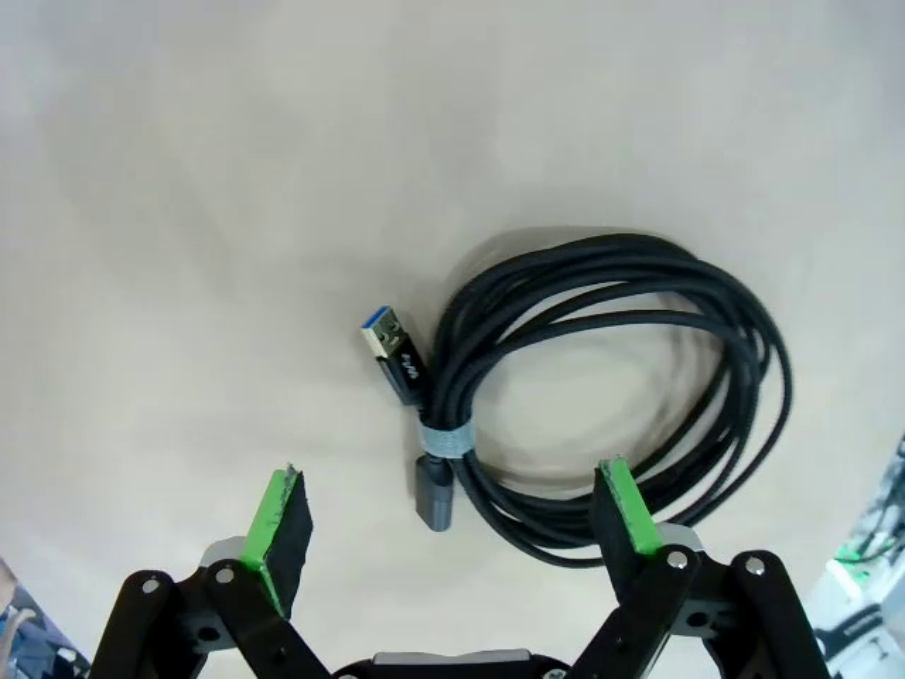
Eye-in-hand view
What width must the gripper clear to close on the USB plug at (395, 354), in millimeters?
Approximately 13 millimeters
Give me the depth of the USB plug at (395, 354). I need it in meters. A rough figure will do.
Approximately 0.16 meters
